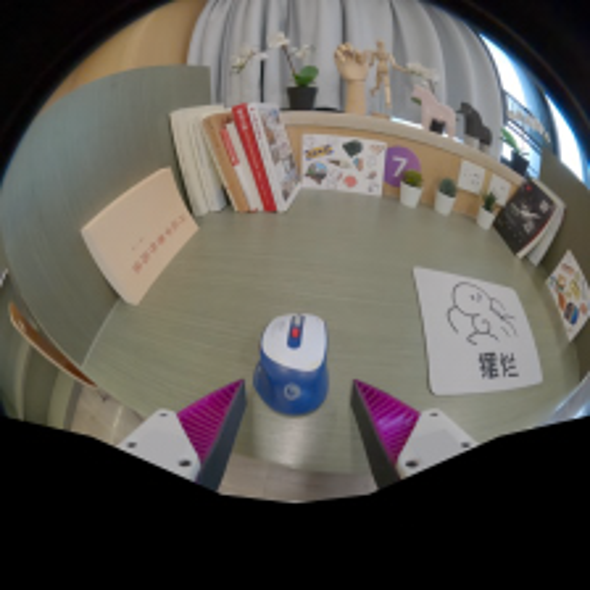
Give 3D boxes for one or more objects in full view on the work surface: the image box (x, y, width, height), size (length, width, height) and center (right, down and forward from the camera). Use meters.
1. blue and white device: [253, 313, 76, 103]; [0.096, 0.070, 0.042]; [-0.004, 0.066, 0.215] m

